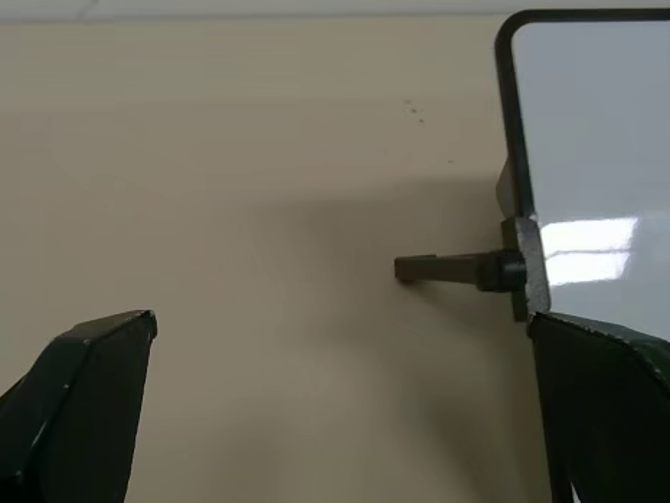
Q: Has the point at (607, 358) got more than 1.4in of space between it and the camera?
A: yep
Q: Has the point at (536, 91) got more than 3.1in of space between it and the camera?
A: yep
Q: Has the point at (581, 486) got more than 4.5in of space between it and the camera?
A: nope
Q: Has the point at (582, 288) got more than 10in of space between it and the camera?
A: nope
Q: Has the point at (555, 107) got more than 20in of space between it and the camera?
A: nope
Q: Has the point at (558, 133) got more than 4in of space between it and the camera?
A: yep
